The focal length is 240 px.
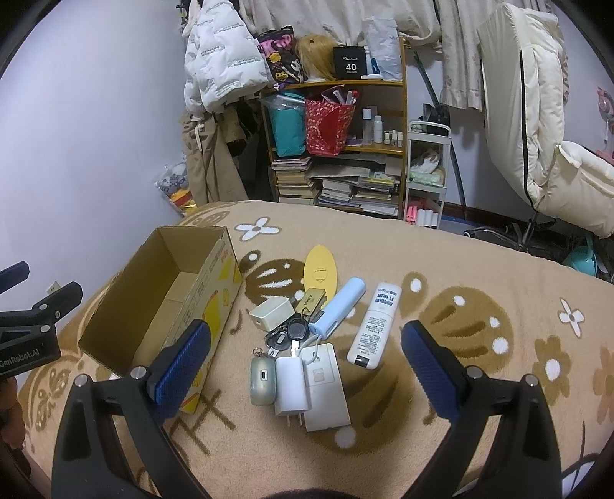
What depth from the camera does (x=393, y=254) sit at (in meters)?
0.42

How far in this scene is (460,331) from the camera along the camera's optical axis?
27.3 cm

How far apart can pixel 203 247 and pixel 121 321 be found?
0.19 metres

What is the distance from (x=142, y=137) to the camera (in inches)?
38.63

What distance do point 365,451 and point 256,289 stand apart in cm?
29.4

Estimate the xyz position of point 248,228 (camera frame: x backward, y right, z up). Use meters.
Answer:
(-0.532, -0.130, 0.061)

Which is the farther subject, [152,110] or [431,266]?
[152,110]

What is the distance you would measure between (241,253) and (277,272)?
0.10m

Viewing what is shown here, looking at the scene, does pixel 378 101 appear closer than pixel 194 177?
Yes

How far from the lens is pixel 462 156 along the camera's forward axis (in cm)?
101.6

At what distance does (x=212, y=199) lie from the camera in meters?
1.25

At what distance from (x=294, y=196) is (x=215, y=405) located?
3.795 ft

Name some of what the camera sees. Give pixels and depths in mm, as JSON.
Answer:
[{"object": "bed blanket", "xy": [461, 268], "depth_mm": 366}]

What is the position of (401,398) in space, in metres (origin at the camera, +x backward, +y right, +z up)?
(-0.227, 0.115, -0.170)

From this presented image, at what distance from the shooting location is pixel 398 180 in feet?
3.59

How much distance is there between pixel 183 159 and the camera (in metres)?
1.26

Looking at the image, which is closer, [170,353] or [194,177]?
[170,353]

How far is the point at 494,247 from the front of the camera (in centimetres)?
40.4
